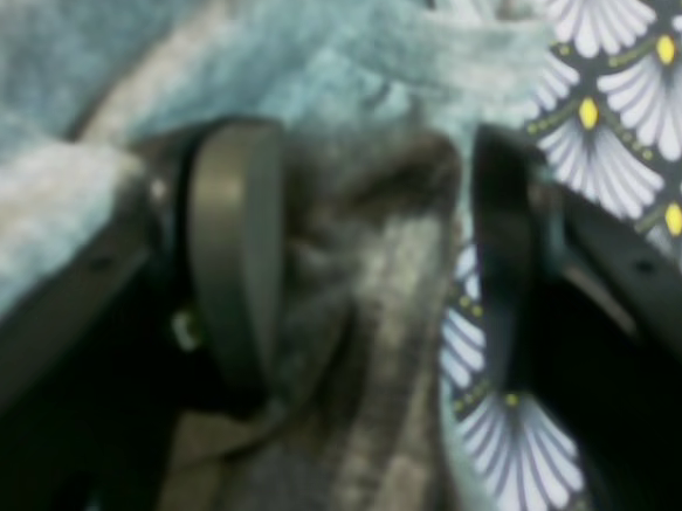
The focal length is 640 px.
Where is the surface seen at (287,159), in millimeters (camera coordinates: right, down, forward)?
(-9, -16, 105)

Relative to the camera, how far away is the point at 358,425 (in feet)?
0.329

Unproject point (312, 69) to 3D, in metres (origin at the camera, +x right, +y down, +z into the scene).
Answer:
(-0.004, -0.031, 0.105)

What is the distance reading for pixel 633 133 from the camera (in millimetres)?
135

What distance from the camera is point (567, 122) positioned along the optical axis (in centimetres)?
13.2

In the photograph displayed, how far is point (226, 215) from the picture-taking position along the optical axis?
83 mm

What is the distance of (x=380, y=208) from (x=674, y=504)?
5.9 centimetres

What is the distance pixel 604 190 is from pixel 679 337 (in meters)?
0.073

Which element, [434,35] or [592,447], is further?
[434,35]

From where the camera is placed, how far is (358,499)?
9.8 cm

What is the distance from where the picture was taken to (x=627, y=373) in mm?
72

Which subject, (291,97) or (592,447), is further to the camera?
(291,97)

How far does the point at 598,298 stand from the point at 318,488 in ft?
0.166

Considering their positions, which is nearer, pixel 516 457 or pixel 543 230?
pixel 543 230

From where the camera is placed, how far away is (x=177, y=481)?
9.8cm

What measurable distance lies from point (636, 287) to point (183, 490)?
70 mm

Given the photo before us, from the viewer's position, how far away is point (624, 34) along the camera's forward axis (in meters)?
0.138

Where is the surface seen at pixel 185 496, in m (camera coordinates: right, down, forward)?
(-0.023, 0.035, 0.098)

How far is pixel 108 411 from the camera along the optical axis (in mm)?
78

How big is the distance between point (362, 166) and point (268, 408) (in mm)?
41

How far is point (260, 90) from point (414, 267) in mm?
38
